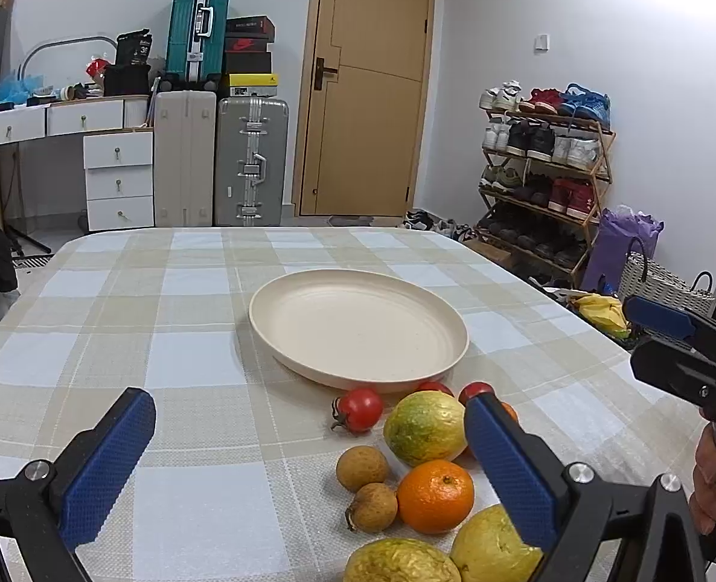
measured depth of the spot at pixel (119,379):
28 cm
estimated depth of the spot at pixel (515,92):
188 cm
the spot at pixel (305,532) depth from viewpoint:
19 cm
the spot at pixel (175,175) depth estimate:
188 cm
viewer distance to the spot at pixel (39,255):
166 cm
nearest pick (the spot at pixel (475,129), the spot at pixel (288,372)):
the spot at pixel (288,372)
